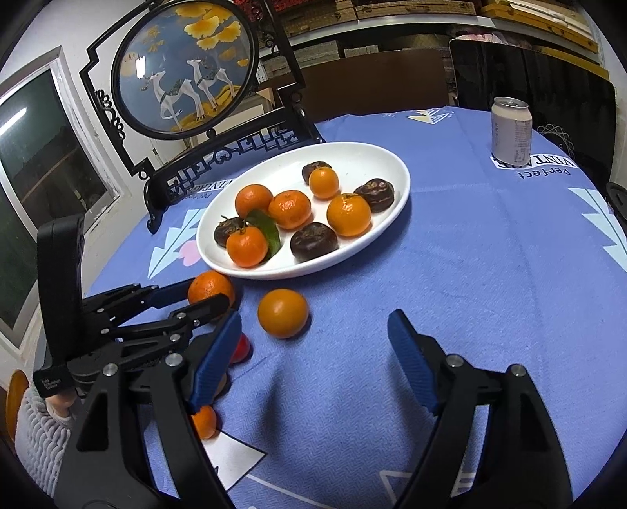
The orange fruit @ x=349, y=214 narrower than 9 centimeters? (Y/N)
Y

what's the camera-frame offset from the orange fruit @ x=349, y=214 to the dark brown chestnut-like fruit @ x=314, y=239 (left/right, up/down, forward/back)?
left: 3.0 centimeters, down: 2.2 centimeters, back: 0.5 centimeters

